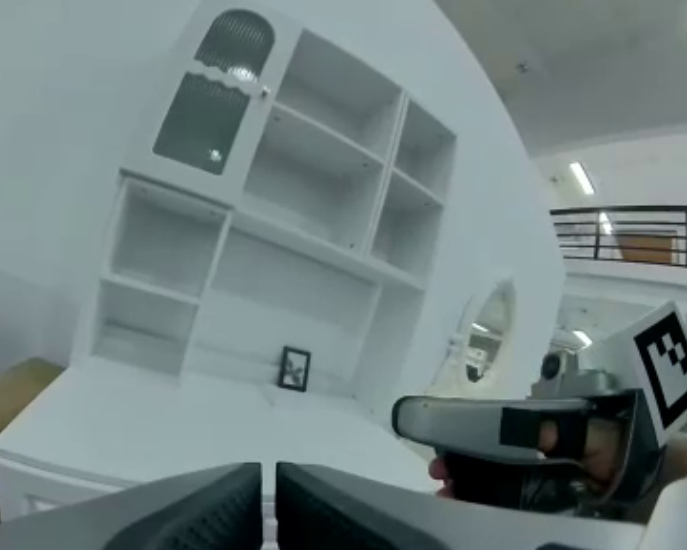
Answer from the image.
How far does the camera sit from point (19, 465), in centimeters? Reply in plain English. Looking through the camera, point (19, 465) is about 18.4 cm away.
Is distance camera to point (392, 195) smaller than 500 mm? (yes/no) No.
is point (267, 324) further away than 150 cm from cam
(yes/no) No.
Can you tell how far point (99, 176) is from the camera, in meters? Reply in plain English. The range from the camera to point (99, 176) is 0.727 m.
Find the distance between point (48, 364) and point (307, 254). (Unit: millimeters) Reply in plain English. The straight-line distance between point (48, 364) and point (307, 254) is 967 mm.
